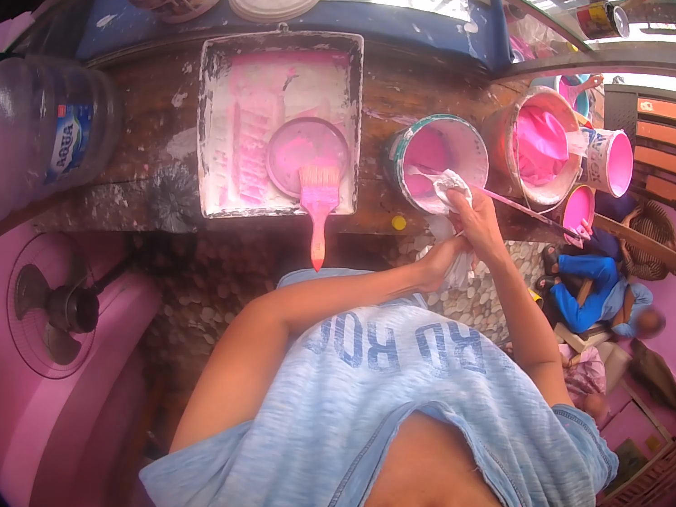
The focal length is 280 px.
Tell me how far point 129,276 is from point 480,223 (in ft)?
4.680

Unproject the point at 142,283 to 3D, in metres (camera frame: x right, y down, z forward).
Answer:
(-1.012, 0.157, 1.176)

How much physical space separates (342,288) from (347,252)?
96.4 cm

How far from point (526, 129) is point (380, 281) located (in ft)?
1.457

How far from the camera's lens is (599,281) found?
1.212 m

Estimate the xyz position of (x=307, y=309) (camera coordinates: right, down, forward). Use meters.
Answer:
(-0.039, 0.071, 0.345)

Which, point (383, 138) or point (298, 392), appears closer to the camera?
point (298, 392)

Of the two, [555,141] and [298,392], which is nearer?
[298,392]

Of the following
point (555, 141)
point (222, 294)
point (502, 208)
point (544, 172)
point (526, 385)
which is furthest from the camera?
point (222, 294)

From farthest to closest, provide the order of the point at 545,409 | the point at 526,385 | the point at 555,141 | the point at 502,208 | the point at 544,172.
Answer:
the point at 502,208
the point at 544,172
the point at 555,141
the point at 526,385
the point at 545,409

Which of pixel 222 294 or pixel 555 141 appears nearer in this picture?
pixel 555 141

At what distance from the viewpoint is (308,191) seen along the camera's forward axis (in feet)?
1.556

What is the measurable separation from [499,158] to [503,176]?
0.429 feet

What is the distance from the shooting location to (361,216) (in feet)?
1.911

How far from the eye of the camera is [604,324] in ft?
4.042

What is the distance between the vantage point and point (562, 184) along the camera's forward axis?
44.7 cm

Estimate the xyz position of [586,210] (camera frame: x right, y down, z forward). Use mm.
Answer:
(624, -107, 484)

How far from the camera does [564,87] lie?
1.324 feet

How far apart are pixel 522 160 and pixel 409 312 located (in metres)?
0.461

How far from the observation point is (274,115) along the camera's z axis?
0.448 meters

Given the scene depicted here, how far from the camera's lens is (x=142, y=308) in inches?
44.12

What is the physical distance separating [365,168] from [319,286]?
286 mm

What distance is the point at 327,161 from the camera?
1.564 feet
